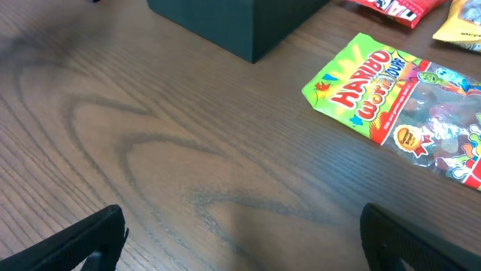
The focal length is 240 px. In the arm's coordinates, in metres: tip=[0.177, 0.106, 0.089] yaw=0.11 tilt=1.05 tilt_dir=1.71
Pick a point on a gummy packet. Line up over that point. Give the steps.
Gummy packet: at (406, 102)
Where the gripper would land: (244, 263)
Gap right in the picture ≈ 0.156 m
Gap up in the picture ≈ 0.133 m
Picture right, in the arm's axes = (cos(yaw), sin(yaw)) = (cos(0.11), sin(0.11)) = (0.994, 0.110)
Picture up, in the arm's axes = (-sin(yaw), cos(yaw)) = (-0.110, 0.994)
Move = gap right × picture right + gap up × picture up = 0.156 × (0.994, 0.110) + 0.133 × (-0.110, 0.994) = (0.140, 0.149) m
Target = tip + move = (0.177, 0.106) + (0.140, 0.149) = (0.317, 0.255) m
Length of the move = √(0.140² + 0.149²) = 0.204 m
Already lined up (within 0.02 m)? 0.204 ≥ 0.02, so no
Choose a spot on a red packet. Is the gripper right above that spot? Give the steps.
Red packet: at (406, 10)
Where the gripper would land: (244, 263)
Gap right in the picture ≈ 0.214 m
Gap up in the picture ≈ 0.287 m
Picture right, in the arm's axes = (cos(yaw), sin(yaw)) = (cos(0.11), sin(0.11)) = (0.994, 0.110)
Picture up, in the arm's axes = (-sin(yaw), cos(yaw)) = (-0.110, 0.994)
Move = gap right × picture right + gap up × picture up = 0.214 × (0.994, 0.110) + 0.287 × (-0.110, 0.994) = (0.181, 0.309) m
Target = tip + move = (0.177, 0.106) + (0.181, 0.309) = (0.358, 0.415) m
Length of the move = √(0.181² + 0.309²) = 0.358 m
Lined up (within 0.02 m)? 0.358 ≥ 0.02, so no
